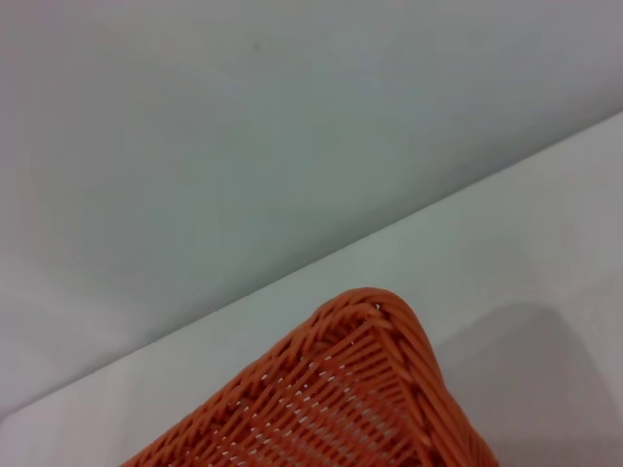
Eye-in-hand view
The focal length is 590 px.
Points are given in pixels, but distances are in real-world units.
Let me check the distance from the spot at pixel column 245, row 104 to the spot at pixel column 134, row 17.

Somewhere around 8.0cm.

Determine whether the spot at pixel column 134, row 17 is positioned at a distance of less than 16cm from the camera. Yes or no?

No.

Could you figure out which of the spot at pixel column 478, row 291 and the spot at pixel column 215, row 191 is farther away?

The spot at pixel column 215, row 191 lies farther out.

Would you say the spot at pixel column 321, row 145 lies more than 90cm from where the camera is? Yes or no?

No.

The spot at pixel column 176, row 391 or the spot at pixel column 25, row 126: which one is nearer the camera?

That's the spot at pixel column 25, row 126.

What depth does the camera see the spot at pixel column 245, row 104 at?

About 36.1cm from the camera.

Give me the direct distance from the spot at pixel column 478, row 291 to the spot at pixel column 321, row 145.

I get 13.7cm.

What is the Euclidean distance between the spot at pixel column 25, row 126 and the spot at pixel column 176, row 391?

25.3cm

